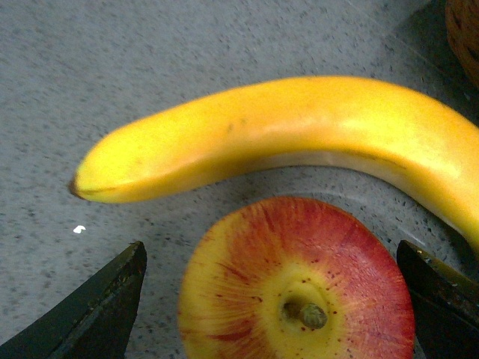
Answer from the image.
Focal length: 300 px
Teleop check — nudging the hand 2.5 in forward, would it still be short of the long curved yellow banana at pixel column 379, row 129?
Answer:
no
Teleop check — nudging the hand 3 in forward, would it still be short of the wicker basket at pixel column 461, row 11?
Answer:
yes
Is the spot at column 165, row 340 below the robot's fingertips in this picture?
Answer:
Yes.
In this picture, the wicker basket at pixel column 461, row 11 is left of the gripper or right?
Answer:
Hmm, right.
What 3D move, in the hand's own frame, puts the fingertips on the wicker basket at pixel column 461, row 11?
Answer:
The hand-frame displacement from the fingertips to the wicker basket at pixel column 461, row 11 is 0.100 m to the right, 0.070 m up and 0.090 m forward.
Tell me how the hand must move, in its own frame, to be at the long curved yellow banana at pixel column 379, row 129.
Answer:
You'd move 0.045 m to the right, 0.030 m up and 0.032 m forward.
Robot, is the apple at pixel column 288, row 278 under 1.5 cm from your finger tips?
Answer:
no
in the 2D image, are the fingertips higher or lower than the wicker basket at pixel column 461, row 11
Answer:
The fingertips are lower in the 2D image.
